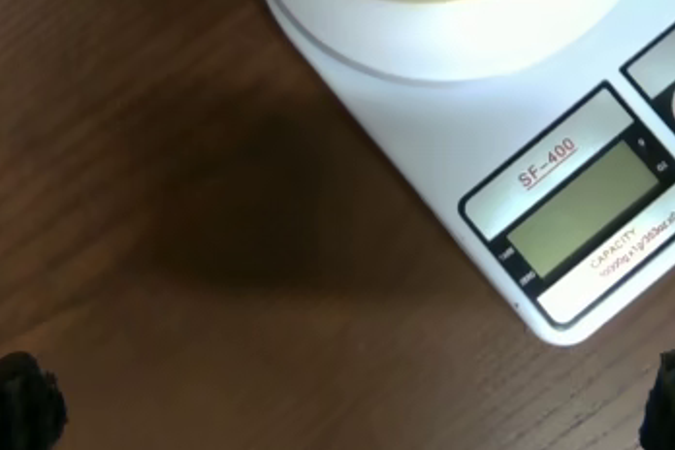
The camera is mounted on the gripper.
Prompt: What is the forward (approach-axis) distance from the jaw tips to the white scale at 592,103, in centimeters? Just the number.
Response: 13.2

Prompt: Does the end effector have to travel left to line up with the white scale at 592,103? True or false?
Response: False

